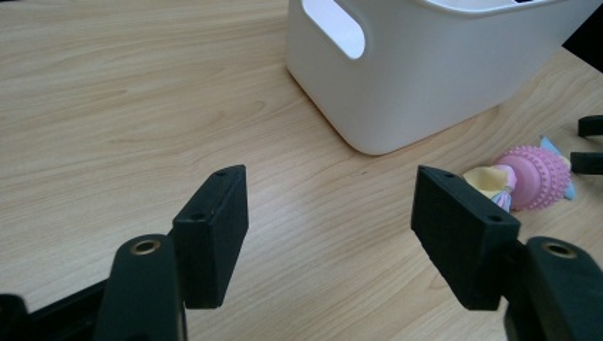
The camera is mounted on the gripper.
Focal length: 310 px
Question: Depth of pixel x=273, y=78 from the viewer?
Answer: 0.336m

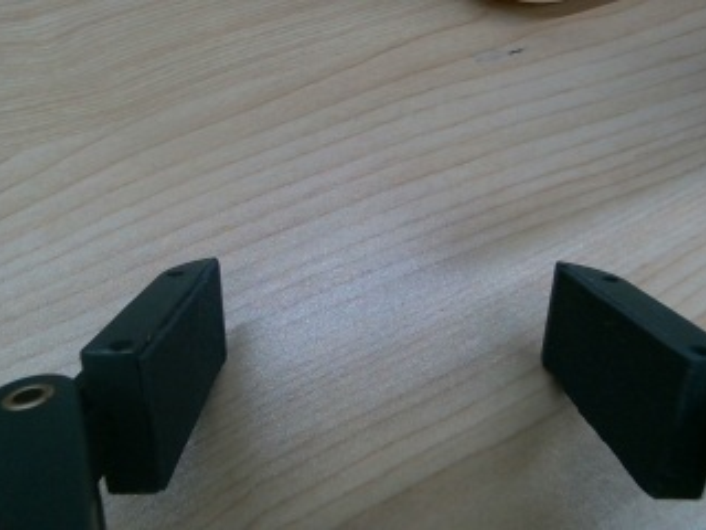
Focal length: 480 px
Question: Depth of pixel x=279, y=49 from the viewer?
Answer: 0.154m

